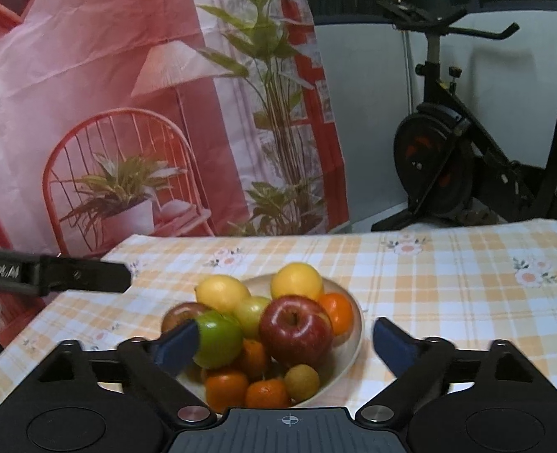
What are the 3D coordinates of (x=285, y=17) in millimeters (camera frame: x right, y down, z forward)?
(18, -645, 804)

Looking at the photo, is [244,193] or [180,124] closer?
[180,124]

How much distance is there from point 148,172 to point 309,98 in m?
0.54

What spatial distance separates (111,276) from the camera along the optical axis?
0.16 metres

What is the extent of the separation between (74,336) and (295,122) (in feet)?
2.67

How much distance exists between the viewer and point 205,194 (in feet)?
2.73

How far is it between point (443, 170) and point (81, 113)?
125.0 centimetres

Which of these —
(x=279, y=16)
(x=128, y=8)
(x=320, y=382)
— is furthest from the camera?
(x=279, y=16)

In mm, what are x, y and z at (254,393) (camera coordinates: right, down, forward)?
(-18, 124, 209)

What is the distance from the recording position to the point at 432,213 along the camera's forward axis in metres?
1.30

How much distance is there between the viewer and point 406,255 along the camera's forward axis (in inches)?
14.92

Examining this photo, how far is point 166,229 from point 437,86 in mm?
1075

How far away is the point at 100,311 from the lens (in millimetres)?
424

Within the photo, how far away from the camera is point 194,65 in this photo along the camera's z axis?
71.2 cm

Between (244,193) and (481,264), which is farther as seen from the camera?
(244,193)

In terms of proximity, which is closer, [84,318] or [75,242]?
[84,318]

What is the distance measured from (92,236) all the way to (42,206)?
15.7 centimetres

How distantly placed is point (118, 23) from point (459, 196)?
51.11 inches

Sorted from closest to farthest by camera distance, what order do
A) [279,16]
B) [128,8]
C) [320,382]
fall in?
[320,382] → [128,8] → [279,16]

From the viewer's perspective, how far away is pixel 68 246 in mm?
647

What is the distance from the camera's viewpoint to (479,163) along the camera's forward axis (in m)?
0.98

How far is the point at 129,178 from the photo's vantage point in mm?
702

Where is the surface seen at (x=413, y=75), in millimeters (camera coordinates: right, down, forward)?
(680, -787, 1355)
